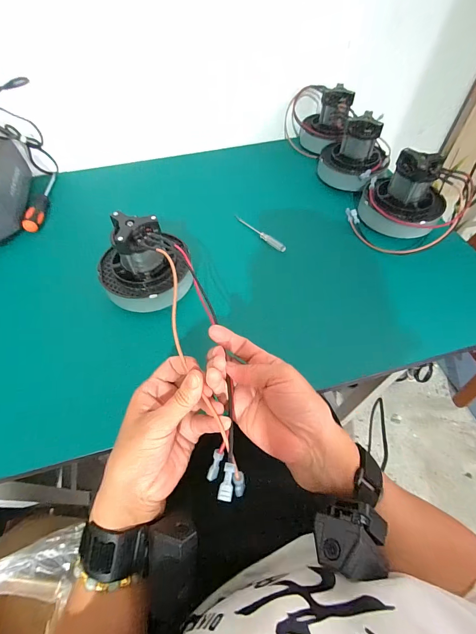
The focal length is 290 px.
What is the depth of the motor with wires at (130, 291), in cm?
30.5
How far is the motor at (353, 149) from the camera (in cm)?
54.5
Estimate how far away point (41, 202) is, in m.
0.54
